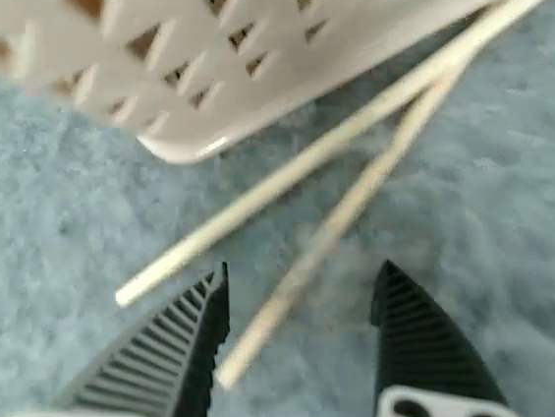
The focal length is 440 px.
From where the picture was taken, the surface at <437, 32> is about 128 mm away.
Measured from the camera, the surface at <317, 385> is 136 mm away.
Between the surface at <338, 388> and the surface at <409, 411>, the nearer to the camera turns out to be the surface at <409, 411>.
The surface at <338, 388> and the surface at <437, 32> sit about 109 mm from each other.
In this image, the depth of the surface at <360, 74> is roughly 132 mm.
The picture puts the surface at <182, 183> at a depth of 141 mm.
